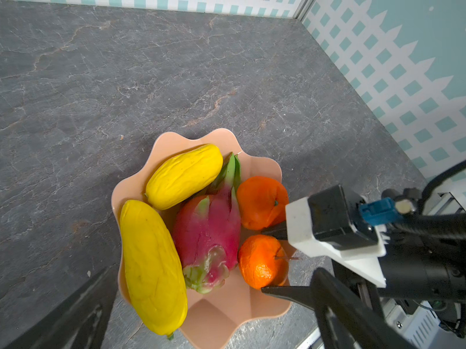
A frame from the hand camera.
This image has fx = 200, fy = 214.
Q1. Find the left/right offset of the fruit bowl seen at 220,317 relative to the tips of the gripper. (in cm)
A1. right by 1.0 cm

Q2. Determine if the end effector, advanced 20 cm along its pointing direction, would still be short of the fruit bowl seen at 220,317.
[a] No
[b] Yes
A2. a

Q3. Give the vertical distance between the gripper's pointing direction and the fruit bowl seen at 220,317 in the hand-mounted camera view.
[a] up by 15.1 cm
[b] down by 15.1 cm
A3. b

